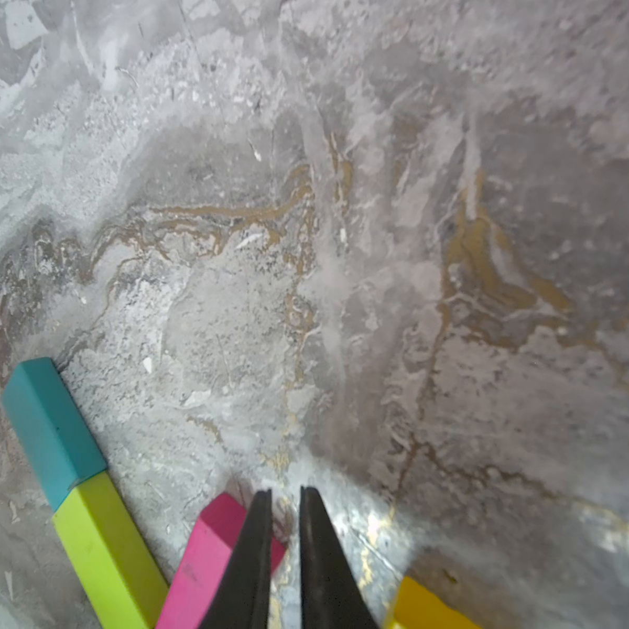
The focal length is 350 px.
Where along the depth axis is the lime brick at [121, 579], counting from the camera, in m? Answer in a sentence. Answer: From the lens, the lime brick at [121, 579] is about 0.138 m away.
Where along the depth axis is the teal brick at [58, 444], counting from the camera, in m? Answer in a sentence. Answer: From the lens, the teal brick at [58, 444] is about 0.152 m away.
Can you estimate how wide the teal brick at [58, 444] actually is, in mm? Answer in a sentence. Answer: The real-world width of the teal brick at [58, 444] is close to 31 mm.
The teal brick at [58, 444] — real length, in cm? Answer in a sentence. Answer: The maximum extent of the teal brick at [58, 444] is roughly 5.9 cm.
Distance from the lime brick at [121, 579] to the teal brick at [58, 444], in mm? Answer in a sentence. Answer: The distance of the teal brick at [58, 444] from the lime brick at [121, 579] is about 58 mm.
